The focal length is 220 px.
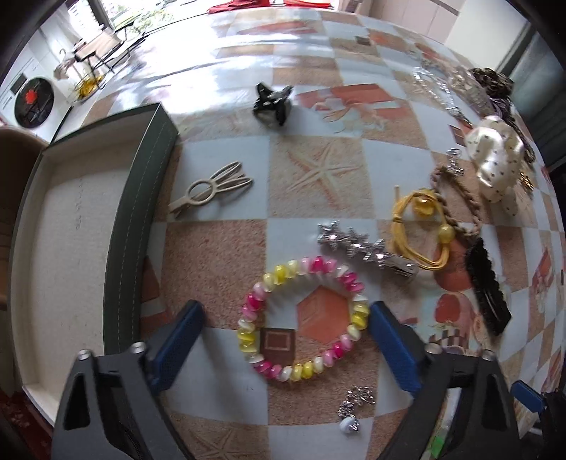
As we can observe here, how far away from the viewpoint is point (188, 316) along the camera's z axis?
0.305 feet

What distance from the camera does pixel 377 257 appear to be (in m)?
0.115

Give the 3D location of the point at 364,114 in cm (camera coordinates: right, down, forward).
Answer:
(6.4, -10.4, 14.8)

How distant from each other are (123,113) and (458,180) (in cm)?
27.3

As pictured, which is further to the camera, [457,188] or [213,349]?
[457,188]

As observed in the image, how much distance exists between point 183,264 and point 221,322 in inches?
1.61

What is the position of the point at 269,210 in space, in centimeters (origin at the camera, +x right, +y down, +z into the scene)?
(-0.9, -1.9, 12.7)

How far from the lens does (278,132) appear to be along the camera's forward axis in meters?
0.141

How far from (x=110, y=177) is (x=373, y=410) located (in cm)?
25.5

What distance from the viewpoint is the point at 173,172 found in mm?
134

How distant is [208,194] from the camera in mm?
127

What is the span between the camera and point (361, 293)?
114 mm

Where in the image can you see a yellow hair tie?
(417,226)

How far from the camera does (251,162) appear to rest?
13.5 centimetres

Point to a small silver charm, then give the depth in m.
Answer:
[349,409], 0.098 m

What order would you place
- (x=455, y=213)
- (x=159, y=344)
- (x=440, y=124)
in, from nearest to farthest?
(x=159, y=344), (x=455, y=213), (x=440, y=124)

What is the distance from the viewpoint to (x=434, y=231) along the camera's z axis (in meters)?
0.125

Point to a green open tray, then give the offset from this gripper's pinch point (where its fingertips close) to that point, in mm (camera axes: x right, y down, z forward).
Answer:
(124,248), offset (-89, -31, -34)

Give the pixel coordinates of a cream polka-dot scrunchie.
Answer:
[495, 159]

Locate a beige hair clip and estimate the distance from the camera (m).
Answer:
[209, 189], 0.128 m

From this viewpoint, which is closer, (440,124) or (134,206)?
(134,206)

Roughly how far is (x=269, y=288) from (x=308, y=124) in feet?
0.388

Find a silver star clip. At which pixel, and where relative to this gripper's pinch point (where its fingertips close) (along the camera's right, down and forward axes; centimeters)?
(364, 249), offset (4.5, -3.0, -1.2)
